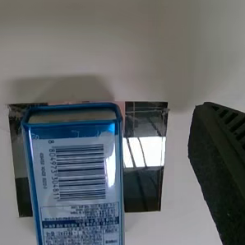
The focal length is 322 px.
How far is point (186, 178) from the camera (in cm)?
15.4
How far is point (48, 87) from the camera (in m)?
0.14
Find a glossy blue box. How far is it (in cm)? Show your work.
Location: (80, 196)
Opposite edges: (31, 193), (122, 188)
Size in the image = sqrt((122 - 31)**2 + (193 - 188)**2) = 91 px
Actual size ~ 3.7 cm
Distance = focal length * actual size / size in the image = 322 * 3.7 / 91 = 13.1 cm
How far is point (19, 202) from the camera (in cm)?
15.5
